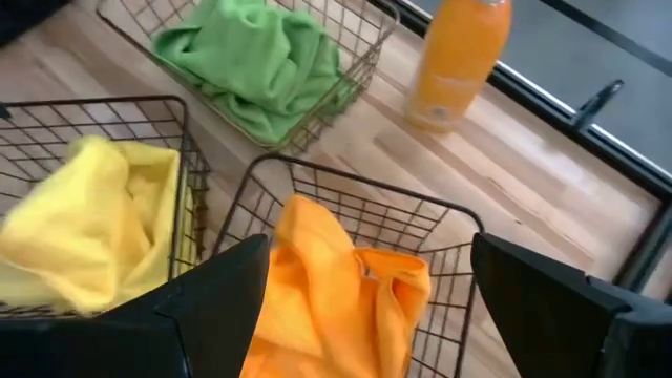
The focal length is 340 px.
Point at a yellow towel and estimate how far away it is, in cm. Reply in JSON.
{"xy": [85, 234], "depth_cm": 30.1}
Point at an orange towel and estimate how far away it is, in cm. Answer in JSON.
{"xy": [339, 316], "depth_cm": 31.9}
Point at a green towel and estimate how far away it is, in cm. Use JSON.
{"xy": [250, 50], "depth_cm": 37.1}
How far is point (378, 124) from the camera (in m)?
0.474
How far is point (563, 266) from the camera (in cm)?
8.1
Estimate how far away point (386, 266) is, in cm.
32.4
